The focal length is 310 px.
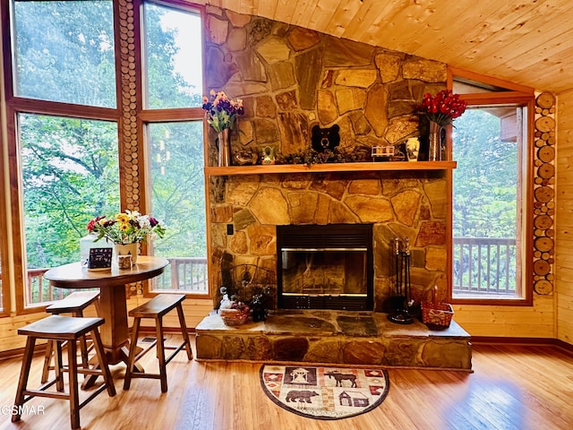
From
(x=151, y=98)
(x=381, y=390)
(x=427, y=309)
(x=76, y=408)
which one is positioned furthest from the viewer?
(x=151, y=98)

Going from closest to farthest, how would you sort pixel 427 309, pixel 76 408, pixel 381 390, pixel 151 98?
pixel 76 408, pixel 381 390, pixel 427 309, pixel 151 98

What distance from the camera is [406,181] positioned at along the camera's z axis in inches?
120

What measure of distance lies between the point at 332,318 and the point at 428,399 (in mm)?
995

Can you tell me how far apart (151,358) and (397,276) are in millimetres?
2466

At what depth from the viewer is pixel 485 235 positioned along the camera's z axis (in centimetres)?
314

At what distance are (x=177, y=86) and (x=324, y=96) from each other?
1.64 m

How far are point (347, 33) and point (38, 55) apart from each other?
10.1 feet

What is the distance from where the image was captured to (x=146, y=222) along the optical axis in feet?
8.36

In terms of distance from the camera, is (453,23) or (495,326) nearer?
(453,23)

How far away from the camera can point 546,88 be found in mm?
2867

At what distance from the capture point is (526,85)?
9.58 ft

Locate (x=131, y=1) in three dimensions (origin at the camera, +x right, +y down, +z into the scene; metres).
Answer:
(-1.67, -2.29, 3.30)

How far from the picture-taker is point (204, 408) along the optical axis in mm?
2117

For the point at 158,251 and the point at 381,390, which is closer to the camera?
the point at 381,390

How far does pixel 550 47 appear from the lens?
238 centimetres

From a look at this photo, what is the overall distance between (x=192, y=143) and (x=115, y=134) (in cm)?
82

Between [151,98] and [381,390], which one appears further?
[151,98]

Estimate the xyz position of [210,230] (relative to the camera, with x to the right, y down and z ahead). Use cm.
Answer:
(-81, 17, 330)

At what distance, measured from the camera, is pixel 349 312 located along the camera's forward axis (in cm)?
310

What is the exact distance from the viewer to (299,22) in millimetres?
3061

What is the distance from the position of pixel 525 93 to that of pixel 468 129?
0.57 m

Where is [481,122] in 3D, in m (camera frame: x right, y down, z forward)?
(1.95, -0.93, 3.08)
